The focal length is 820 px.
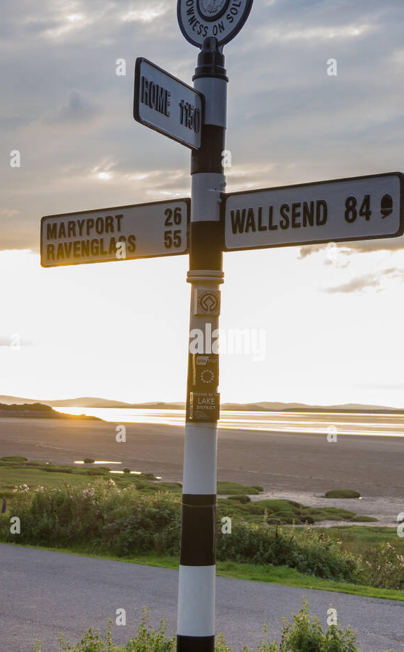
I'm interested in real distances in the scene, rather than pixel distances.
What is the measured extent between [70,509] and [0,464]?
33369mm

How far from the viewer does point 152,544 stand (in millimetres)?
15430

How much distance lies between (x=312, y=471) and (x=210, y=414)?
47.1m

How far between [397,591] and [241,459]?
46.2 metres

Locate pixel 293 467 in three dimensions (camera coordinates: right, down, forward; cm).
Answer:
(604, 931, 5344)

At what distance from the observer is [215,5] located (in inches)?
209

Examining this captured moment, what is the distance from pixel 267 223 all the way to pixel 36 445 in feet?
253

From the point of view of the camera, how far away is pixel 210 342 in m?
4.96

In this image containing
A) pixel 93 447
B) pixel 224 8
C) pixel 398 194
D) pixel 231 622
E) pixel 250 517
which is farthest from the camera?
pixel 93 447

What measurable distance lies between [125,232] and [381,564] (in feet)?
40.6

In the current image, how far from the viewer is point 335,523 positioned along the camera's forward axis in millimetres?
27488

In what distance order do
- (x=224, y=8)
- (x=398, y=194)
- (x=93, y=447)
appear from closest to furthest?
(x=398, y=194) < (x=224, y=8) < (x=93, y=447)

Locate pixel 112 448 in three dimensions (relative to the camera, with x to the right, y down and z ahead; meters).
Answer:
(-7.90, 10.79, 72.07)

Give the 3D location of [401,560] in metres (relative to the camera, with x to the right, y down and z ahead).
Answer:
(3.70, 4.35, 14.92)

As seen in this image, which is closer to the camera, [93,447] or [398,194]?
[398,194]

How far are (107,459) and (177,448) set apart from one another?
1291 centimetres

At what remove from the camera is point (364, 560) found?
54.0 feet

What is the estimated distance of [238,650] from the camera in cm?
810

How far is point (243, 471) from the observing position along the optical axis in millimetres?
48945

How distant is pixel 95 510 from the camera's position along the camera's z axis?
16.7 metres

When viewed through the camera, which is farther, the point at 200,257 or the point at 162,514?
the point at 162,514

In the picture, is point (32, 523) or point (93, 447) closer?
point (32, 523)

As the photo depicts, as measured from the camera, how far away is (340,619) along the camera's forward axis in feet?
32.1
